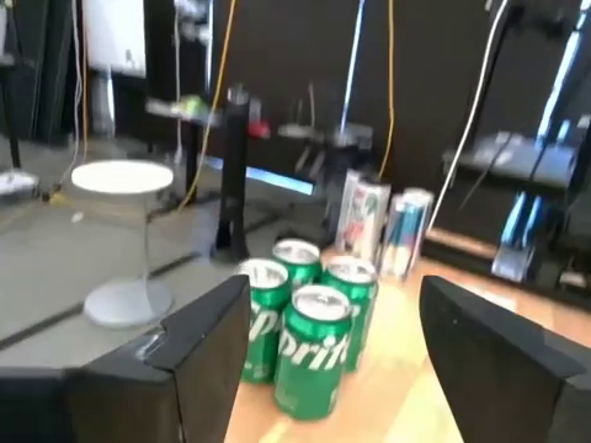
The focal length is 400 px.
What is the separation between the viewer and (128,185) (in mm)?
1718

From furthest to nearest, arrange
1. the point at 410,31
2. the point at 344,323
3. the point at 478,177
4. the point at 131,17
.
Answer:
the point at 131,17 → the point at 410,31 → the point at 478,177 → the point at 344,323

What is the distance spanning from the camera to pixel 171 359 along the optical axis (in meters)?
0.062

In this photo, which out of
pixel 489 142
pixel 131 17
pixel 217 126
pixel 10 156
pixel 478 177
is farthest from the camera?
pixel 131 17

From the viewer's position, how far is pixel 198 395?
0.214ft

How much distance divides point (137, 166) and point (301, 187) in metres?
2.021

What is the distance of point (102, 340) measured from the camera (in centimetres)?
175.1

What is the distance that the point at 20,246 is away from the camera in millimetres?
2521

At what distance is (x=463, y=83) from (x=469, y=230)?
89.19 inches

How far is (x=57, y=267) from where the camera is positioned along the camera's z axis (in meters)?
2.324

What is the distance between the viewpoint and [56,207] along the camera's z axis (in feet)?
10.520

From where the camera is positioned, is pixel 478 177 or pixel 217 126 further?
pixel 217 126

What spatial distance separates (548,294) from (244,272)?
56.0cm

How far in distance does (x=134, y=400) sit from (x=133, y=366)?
0.051 ft

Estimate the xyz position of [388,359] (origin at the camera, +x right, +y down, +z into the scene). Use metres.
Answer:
(0.113, 0.168, 0.482)

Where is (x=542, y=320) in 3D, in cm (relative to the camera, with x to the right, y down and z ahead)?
(38.0, 15.3, 61.0)

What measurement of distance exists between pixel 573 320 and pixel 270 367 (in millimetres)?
504

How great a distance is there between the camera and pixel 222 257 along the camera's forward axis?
2.579 m

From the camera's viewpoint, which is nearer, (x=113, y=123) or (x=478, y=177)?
(x=478, y=177)

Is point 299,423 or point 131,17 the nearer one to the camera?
point 299,423

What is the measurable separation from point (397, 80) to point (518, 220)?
95.91 inches

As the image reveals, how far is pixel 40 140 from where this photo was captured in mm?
4454

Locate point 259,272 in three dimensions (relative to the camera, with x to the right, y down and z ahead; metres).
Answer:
(-0.037, 0.052, 0.403)
